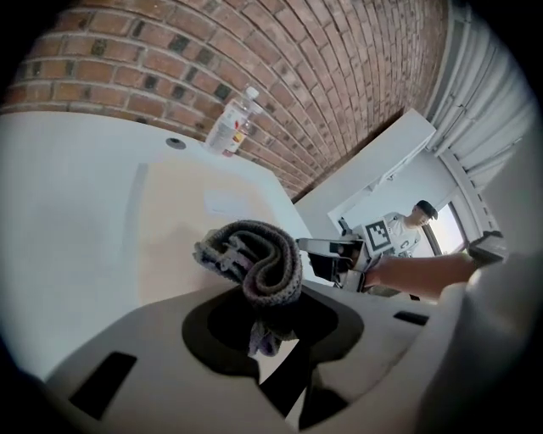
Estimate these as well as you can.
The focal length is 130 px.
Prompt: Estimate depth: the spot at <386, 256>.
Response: 20.1 cm

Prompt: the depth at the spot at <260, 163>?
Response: 62.1 cm

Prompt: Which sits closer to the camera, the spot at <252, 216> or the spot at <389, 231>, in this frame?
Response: The spot at <389, 231>

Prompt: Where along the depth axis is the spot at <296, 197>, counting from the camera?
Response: 123.9 cm

